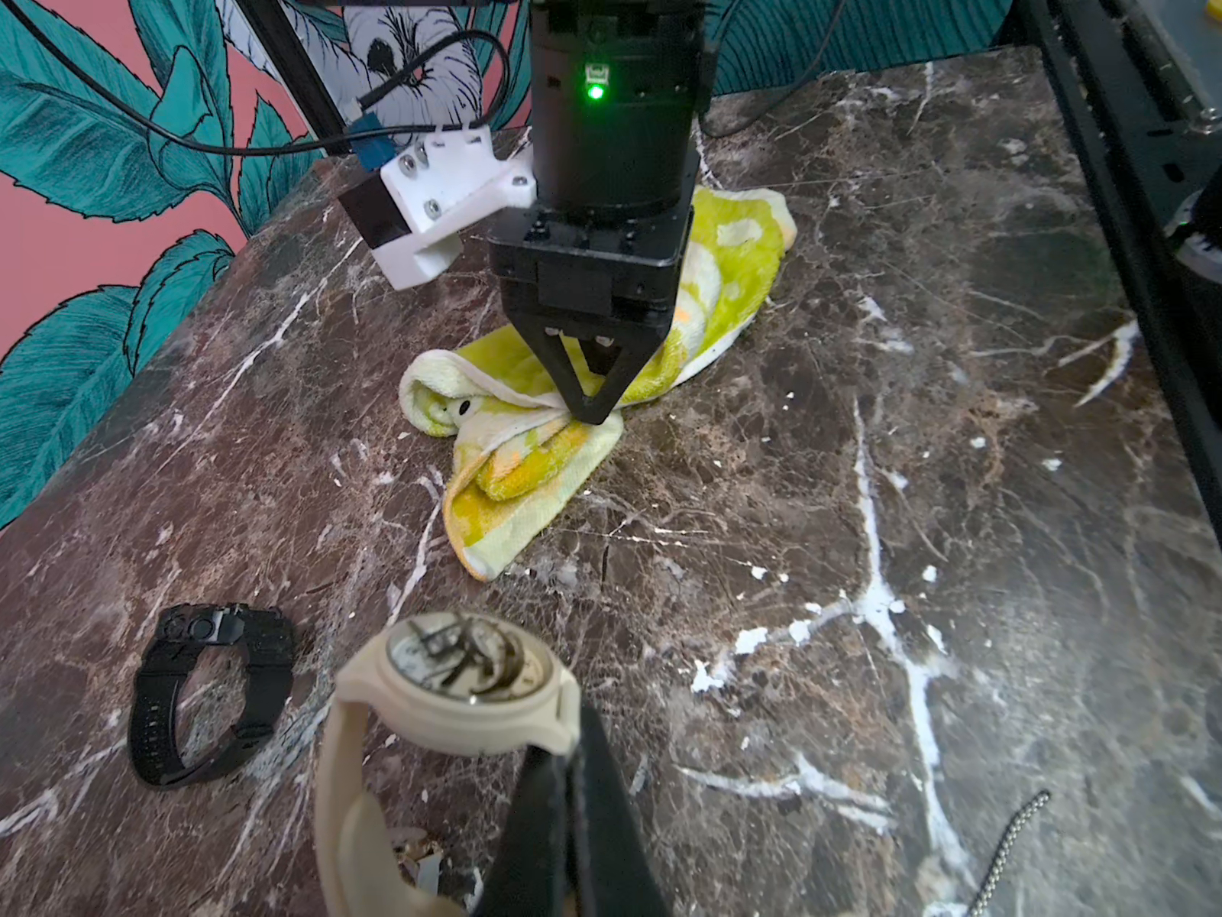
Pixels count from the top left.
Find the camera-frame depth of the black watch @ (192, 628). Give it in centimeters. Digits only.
23.7

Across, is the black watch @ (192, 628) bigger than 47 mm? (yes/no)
yes

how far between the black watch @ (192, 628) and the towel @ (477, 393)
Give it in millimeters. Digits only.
171

